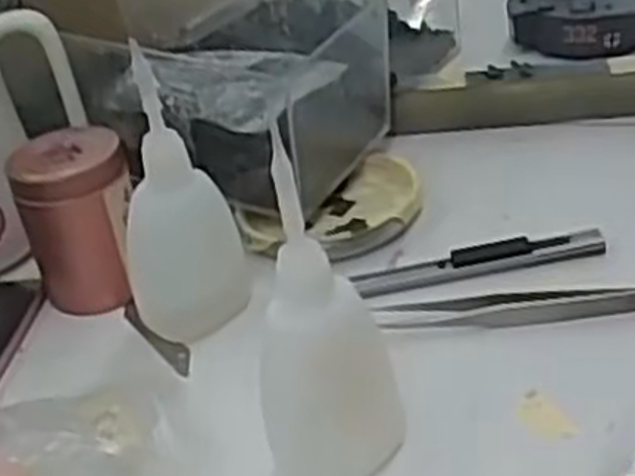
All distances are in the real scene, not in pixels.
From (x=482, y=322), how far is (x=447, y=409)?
0.150ft

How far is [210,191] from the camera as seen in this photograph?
41.7 cm

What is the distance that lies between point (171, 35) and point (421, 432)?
33.1 cm

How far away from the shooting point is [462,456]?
0.348m

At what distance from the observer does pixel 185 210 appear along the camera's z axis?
0.412 meters

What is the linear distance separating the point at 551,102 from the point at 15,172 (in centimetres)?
24.9

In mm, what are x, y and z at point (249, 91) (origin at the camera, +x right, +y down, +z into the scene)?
(-31, -67, 494)

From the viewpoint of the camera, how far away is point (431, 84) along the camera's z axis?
1.695 feet

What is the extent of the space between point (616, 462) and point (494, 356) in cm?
6.5

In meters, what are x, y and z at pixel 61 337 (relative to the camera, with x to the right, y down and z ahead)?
(-0.101, 0.039, 0.443)

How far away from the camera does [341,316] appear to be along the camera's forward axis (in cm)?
31.9

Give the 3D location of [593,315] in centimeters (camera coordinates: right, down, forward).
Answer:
(10.1, 2.8, 39.3)

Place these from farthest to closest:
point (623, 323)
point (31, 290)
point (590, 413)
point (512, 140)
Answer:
point (512, 140)
point (31, 290)
point (623, 323)
point (590, 413)

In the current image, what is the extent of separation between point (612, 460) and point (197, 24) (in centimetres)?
36.8

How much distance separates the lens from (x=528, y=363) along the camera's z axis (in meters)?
0.379

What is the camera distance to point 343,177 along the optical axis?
506mm

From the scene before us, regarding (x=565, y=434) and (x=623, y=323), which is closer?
(x=565, y=434)

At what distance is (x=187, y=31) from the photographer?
24.02 inches

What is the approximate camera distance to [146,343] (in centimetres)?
42.6

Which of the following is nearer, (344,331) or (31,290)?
(344,331)

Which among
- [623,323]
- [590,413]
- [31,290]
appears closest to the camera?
[590,413]

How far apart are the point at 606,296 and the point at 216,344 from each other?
0.149 metres

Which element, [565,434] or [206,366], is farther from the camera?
[206,366]
